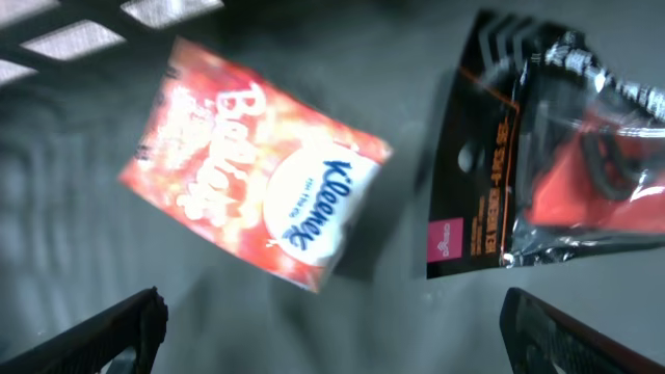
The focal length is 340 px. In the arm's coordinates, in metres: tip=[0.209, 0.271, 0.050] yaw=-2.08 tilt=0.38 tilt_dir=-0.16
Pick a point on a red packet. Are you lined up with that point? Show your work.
Red packet: pixel (255, 169)
Going straight down, the gripper lands at: (342, 267)
Error right in the image: about -0.032 m
Error up in the image: about 0.037 m
Image right, in the arm's axes = (cos(yaw), sin(yaw)) = (cos(-2.08), sin(-2.08)) = (-0.487, -0.873)
Image up, in the arm's axes = (-sin(yaw), cos(yaw)) = (0.873, -0.487)
Move = error right * image right + error up * image up = -0.032 * (-0.487, -0.873) + 0.037 * (0.873, -0.487) = (0.048, 0.010) m
Goal = tip + move = (0.209, 0.271) + (0.048, 0.010) = (0.257, 0.281) m
Distance to move = sqrt(0.048^2 + 0.010^2) = 0.049 m
Lined up (within 0.02 m)? 0.049 >= 0.02, so no
